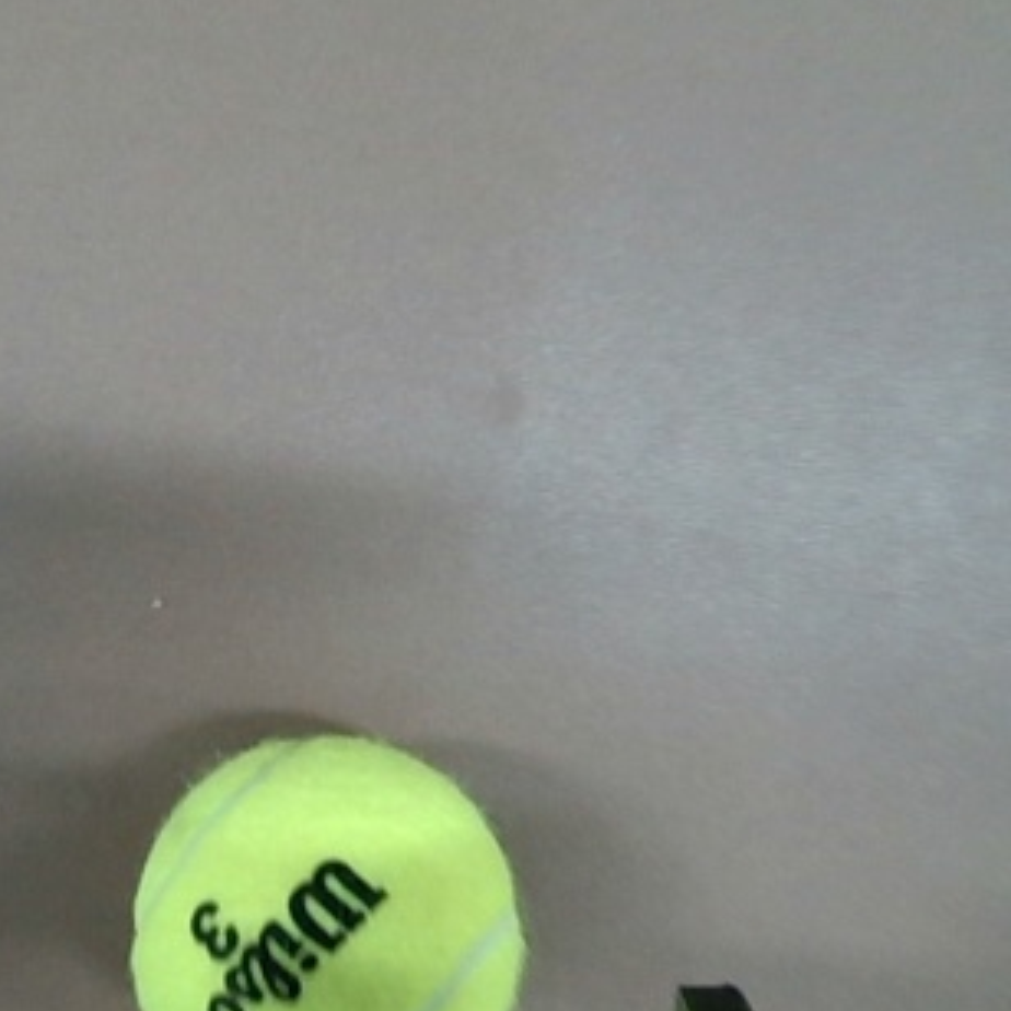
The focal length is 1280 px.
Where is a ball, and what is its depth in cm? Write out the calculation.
Location: (326, 910)
Endpoints: (136, 940), (523, 940)
Size in pixels = 523 - 136 = 387 px
Physical size ≈ 6.1 cm
Depth = focal length * physical size / size in pixels = 1280 * 6.1 / 387 = 20.2 cm
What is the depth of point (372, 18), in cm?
24.5
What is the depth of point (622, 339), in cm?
24.7
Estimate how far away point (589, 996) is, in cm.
25.2
